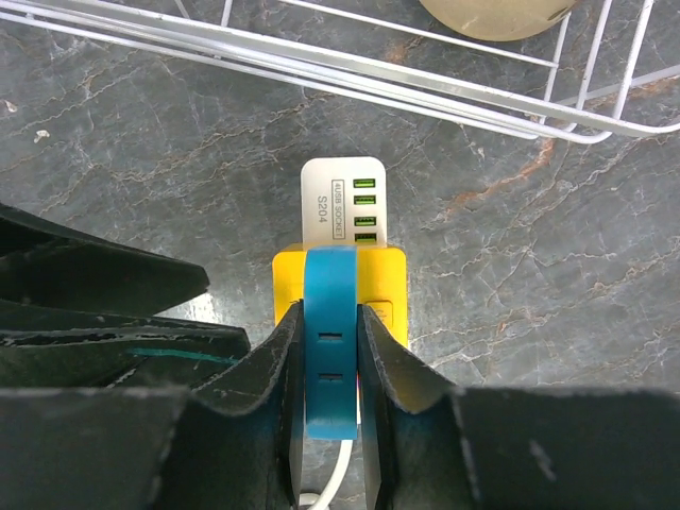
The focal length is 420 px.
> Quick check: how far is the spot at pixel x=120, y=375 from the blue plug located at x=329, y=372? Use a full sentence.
The distance of the spot at pixel x=120, y=375 from the blue plug located at x=329, y=372 is about 6.3 centimetres.
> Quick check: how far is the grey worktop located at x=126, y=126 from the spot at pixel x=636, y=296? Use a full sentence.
The distance of the grey worktop located at x=126, y=126 from the spot at pixel x=636, y=296 is about 35.1 centimetres.
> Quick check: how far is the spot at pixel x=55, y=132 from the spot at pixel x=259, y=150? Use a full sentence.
The distance of the spot at pixel x=55, y=132 from the spot at pixel x=259, y=150 is about 13.3 centimetres.
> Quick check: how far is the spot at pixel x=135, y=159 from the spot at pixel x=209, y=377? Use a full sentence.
The distance of the spot at pixel x=135, y=159 from the spot at pixel x=209, y=377 is about 18.3 centimetres.
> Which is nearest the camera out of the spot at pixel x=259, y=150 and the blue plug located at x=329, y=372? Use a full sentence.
Comparing the spot at pixel x=259, y=150 with the blue plug located at x=329, y=372, the nearer to the camera is the blue plug located at x=329, y=372.
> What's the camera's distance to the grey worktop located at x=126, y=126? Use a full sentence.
The grey worktop located at x=126, y=126 lies at roughly 26.4 centimetres from the camera.
